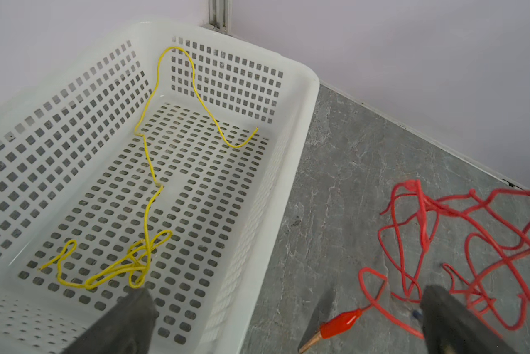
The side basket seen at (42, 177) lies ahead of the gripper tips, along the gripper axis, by 180 mm.
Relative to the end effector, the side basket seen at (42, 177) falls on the left.
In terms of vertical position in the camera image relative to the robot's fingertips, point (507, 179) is further up.
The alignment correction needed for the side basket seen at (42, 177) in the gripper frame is 239 mm left and 66 mm down.
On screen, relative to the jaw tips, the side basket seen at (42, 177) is higher.
